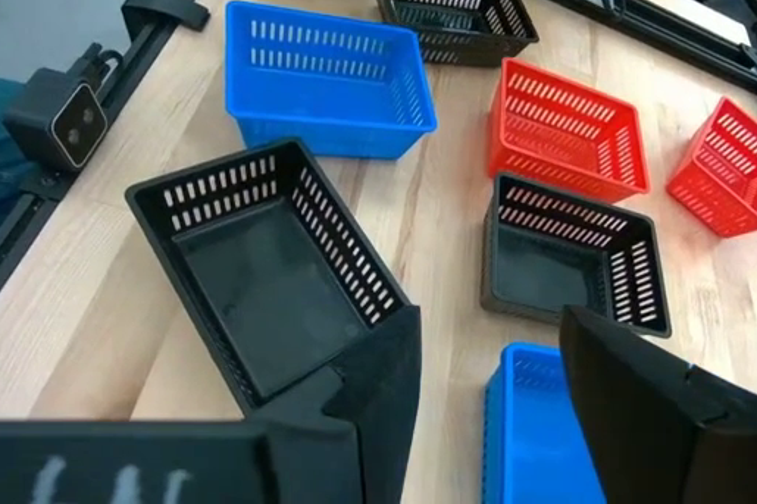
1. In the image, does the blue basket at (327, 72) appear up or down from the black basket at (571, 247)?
Up.
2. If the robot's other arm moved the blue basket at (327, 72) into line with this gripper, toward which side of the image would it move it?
Right.
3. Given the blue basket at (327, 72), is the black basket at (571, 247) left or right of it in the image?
Right.
